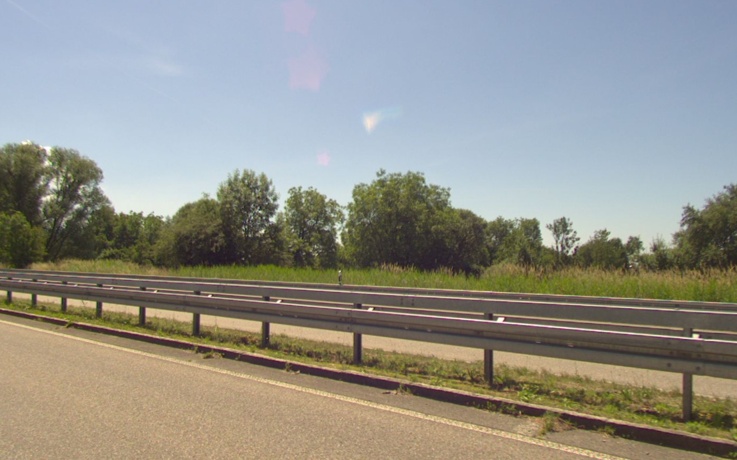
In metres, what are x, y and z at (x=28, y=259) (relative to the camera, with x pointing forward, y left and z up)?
(56.70, 35.85, -3.01)

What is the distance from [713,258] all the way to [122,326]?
2322 inches

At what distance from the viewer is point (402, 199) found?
5547 cm

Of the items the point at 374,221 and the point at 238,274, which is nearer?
the point at 238,274

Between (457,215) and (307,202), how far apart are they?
22659 mm

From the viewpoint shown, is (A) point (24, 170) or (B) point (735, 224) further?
(A) point (24, 170)

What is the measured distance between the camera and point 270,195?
4271 cm

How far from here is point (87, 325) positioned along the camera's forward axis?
1090 cm

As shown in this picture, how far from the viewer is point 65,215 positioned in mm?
74003

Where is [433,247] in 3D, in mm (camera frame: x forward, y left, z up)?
(64731, -7461, -1965)

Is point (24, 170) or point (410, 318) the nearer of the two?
point (410, 318)

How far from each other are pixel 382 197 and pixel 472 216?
9531 mm

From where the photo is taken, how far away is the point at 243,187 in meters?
41.3

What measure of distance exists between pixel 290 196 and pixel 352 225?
17731 millimetres

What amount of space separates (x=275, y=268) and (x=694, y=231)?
143 feet

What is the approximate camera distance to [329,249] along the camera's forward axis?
69.4 m

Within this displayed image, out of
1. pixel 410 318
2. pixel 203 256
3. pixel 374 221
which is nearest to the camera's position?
pixel 410 318

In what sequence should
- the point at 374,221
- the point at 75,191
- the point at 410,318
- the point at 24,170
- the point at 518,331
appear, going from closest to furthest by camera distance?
the point at 518,331, the point at 410,318, the point at 374,221, the point at 24,170, the point at 75,191

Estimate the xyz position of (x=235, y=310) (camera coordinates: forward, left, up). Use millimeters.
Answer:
(9596, 2335, -1370)

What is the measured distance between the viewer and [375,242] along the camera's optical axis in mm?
57620

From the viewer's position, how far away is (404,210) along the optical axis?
178 ft

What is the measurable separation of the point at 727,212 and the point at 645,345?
216 ft

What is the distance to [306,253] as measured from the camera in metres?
68.3
